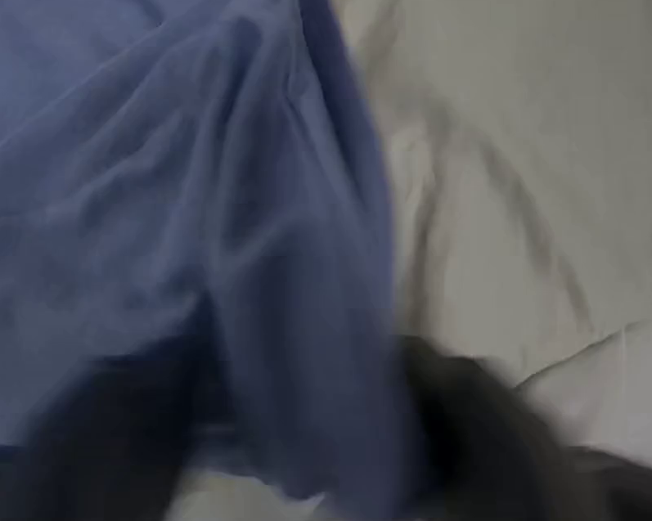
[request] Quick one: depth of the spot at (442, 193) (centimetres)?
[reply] 13.1 centimetres
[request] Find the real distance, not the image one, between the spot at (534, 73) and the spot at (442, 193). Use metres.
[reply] 0.051 metres
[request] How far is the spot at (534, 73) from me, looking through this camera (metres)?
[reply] 0.131 metres
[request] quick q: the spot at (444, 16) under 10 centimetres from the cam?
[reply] Nope
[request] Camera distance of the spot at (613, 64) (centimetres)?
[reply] 12.9 centimetres
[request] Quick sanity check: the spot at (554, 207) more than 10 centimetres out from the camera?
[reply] Yep
